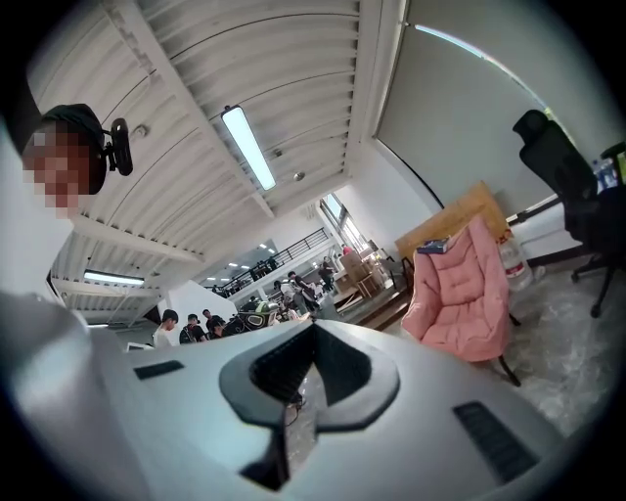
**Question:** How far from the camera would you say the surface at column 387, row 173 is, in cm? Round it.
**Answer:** 199

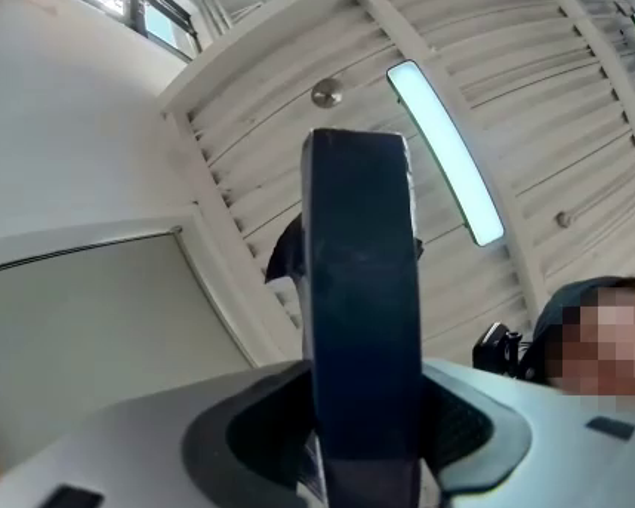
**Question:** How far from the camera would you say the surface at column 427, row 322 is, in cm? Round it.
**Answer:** 190

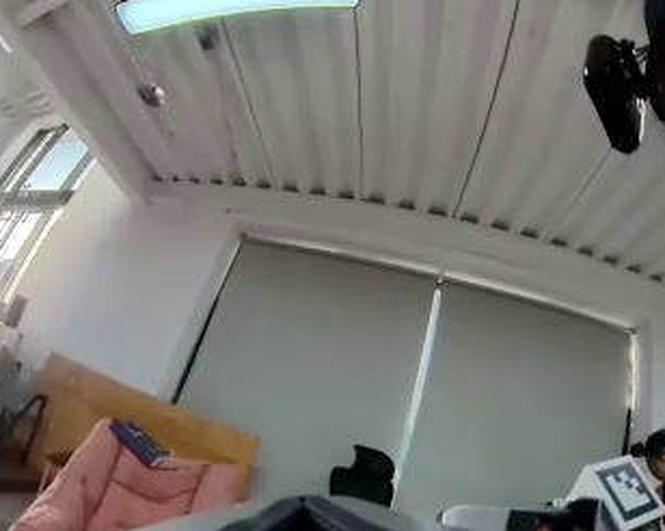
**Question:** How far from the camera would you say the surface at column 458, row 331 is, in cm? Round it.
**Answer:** 227

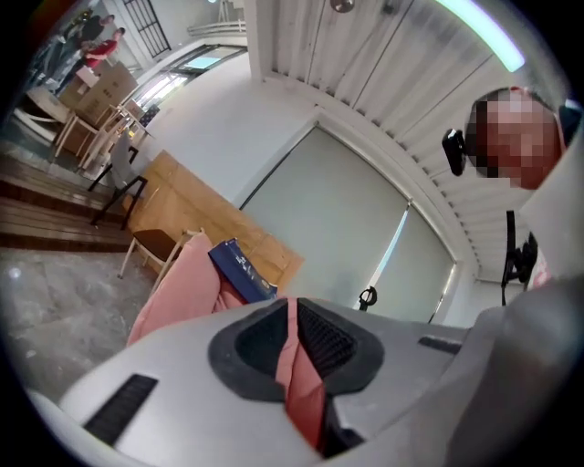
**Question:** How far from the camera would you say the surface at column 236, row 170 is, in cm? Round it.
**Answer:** 121

